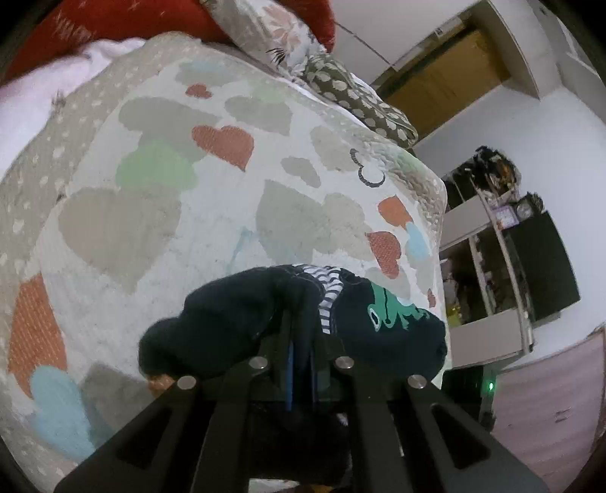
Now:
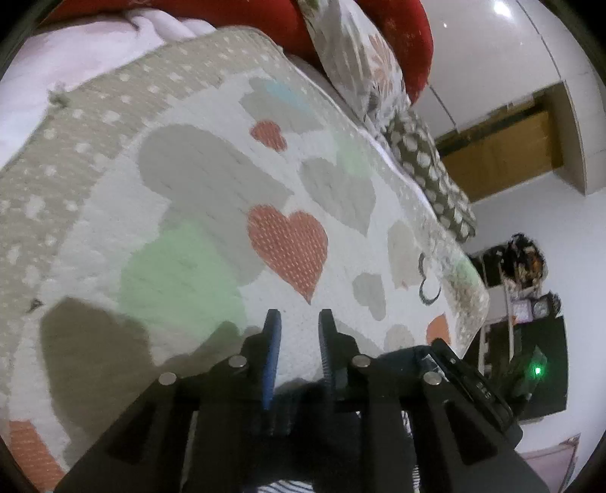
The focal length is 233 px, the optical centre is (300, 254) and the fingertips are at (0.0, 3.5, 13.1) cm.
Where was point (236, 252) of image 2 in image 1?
[186, 149]
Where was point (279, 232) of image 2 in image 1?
[215, 137]
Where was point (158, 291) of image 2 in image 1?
[140, 172]
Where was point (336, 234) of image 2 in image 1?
[260, 136]
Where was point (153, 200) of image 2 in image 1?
[132, 133]
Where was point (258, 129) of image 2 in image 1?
[190, 90]
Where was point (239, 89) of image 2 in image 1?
[173, 71]
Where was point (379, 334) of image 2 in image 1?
[316, 195]
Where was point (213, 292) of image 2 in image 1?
[174, 167]
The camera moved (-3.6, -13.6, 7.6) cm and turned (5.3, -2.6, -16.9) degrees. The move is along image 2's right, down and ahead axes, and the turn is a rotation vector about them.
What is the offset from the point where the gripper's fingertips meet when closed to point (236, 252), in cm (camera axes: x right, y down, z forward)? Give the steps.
In image 1: (186, 149)
Lens distortion: too large to triangulate
Depth by eye ≈ 17.5 cm
Right of the camera ≈ -5.0 cm
Down from the camera ≈ -0.2 cm
Offset = (right, down, depth) - fingertips = (-5.0, -0.2, 17.5) - (0.0, 3.5, 13.1) = (-5.0, -3.7, 4.4) cm
Would closing now pinch that exact spot? no
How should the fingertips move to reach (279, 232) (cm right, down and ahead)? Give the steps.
In image 1: (215, 137)
Lens distortion: too large to triangulate
Depth by eye ≈ 20.8 cm
Right of the camera = (x - centre x) × depth / focal length = (279 - 300) × 20.8 / 233 = -1.9 cm
Down from the camera = (y - centre y) × depth / focal length = (232 - 254) × 20.8 / 233 = -2.0 cm
Offset = (right, down, depth) - fingertips = (-1.9, -2.0, 20.8) - (0.0, 3.5, 13.1) = (-1.9, -5.5, 7.7) cm
Would closing now pinch that exact spot? no
